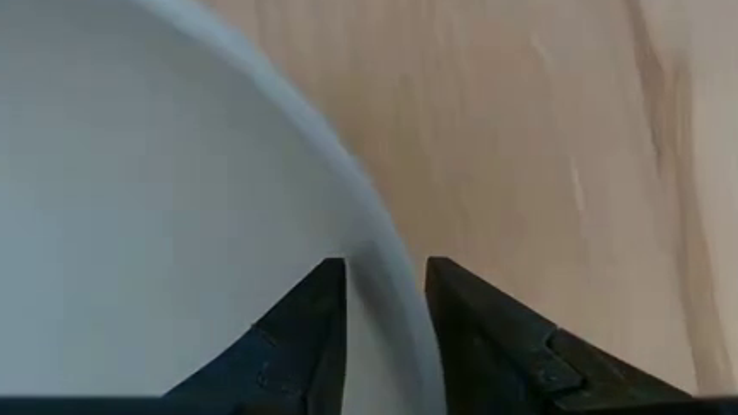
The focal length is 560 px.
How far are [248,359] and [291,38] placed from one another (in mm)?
97

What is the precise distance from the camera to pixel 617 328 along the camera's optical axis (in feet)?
0.518

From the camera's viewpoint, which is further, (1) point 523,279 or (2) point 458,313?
(1) point 523,279

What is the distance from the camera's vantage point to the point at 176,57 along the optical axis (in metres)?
0.114

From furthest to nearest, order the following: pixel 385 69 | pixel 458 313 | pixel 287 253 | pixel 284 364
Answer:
1. pixel 385 69
2. pixel 287 253
3. pixel 458 313
4. pixel 284 364

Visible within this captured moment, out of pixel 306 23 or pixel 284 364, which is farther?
pixel 306 23

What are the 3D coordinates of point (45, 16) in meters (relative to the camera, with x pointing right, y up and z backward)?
(-0.066, 0.039, -0.108)

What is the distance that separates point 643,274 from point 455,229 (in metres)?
0.055

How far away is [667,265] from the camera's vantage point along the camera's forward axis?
6.18 inches

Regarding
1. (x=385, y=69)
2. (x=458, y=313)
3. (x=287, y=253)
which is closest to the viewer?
(x=458, y=313)

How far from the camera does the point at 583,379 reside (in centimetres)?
6.4

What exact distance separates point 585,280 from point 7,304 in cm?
15.2

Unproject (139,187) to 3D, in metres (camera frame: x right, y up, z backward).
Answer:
(-0.053, 0.005, -0.126)

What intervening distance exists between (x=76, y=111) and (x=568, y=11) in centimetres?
12.5

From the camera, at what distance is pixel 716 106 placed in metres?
0.154

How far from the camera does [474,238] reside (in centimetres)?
15.1

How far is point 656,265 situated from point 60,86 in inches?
6.22

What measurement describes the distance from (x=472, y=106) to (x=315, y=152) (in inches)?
2.01

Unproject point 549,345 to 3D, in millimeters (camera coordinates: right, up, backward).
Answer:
(23, -18, -72)

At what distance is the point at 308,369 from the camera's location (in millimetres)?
65

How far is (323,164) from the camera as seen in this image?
0.385 feet

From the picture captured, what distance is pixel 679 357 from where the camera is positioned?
0.160 m
